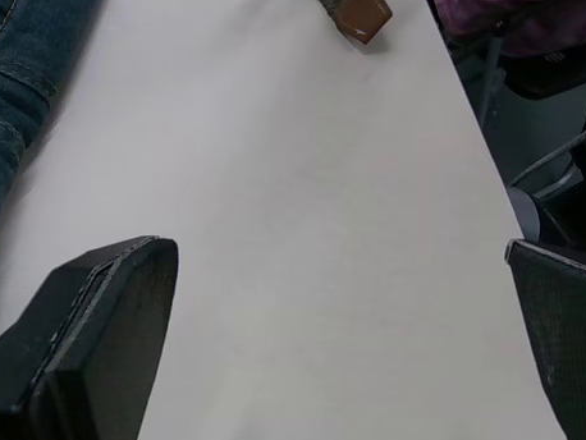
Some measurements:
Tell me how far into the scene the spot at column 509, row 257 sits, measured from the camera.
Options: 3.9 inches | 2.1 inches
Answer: 3.9 inches
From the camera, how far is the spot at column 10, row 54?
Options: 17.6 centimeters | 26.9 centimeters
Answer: 26.9 centimeters
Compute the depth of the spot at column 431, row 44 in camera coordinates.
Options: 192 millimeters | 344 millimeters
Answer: 344 millimeters
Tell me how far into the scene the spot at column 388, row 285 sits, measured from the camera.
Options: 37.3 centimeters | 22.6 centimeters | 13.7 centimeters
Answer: 22.6 centimeters
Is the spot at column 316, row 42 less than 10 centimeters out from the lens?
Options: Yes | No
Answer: No
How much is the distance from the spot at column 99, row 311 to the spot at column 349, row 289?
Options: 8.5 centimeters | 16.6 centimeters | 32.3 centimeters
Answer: 16.6 centimeters
